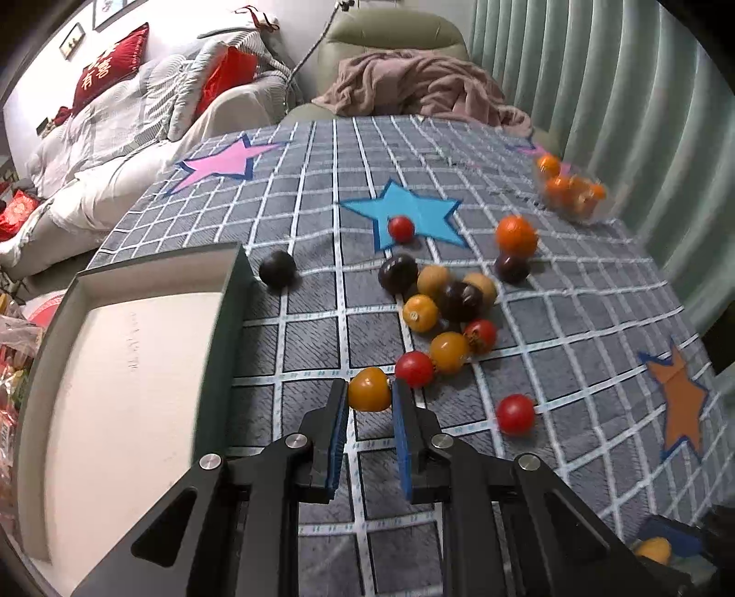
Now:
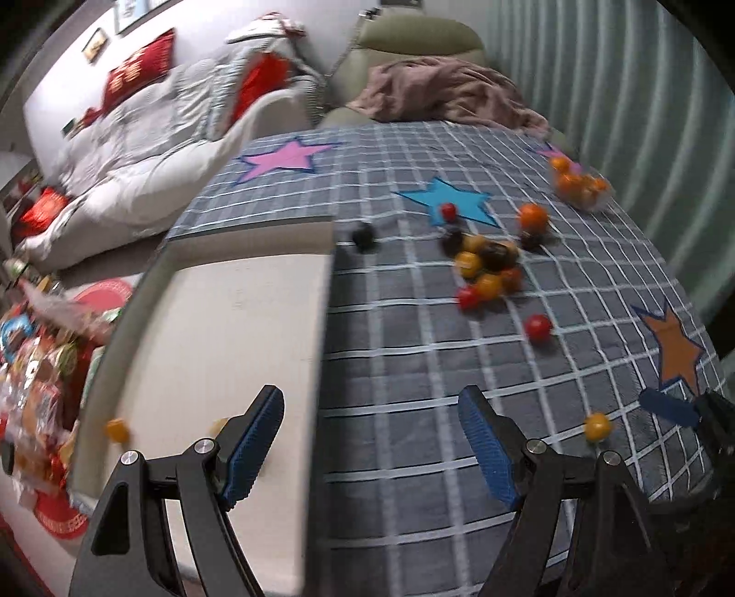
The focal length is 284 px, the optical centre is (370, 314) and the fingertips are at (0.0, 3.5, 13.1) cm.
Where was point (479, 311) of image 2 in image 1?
[430, 387]
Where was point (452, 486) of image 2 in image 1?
out of view
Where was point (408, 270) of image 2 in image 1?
[335, 321]
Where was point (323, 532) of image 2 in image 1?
out of view
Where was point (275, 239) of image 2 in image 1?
[177, 274]
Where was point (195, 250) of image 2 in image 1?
[102, 287]
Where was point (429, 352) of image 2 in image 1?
[350, 454]
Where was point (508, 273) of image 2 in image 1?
[477, 328]
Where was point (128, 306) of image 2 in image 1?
[41, 354]
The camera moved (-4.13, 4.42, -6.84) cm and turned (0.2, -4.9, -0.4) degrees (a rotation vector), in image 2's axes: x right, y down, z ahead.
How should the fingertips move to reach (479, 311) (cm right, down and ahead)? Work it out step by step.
Same point in image 1: (430, 387)
Lens distortion: small
With the camera's turn undone = (430, 387) rotated by (-0.2, 4.9, 0.4) degrees = (455, 390)
Disparity in y = 390 - 311 = 79 px
Pixels from centre = 390 - 314 = 76 px
Depth = (focal length · move down - pixels from centre · move ahead) / disparity = (284 · 4.42 - 76 · (-6.84)) / 79 = (1255.28 - (-519.84)) / 79 = 1775.12 / 79 = 22.5 cm
Right of the camera ≈ 9.1 cm
Down from the camera ≈ -0.2 cm
Offset = (right, down, depth) - fingertips = (9.1, -0.2, 22.5) - (0.0, 3.5, 13.1) = (9.1, -3.7, 9.4) cm
If I closed now, would that point be between the fingertips? no
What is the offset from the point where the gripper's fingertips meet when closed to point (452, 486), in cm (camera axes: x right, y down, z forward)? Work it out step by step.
Same point in image 1: out of view, so can't triangulate
Depth by eye ≈ 14.2 cm
Right of the camera ≈ 4.9 cm
Down from the camera ≈ 10.3 cm
Offset = (right, down, depth) - fingertips = (4.9, 10.3, 14.2) - (0.0, 3.5, 13.1) = (4.9, 6.8, 1.1) cm
If I closed now, would that point be between the fingertips? no
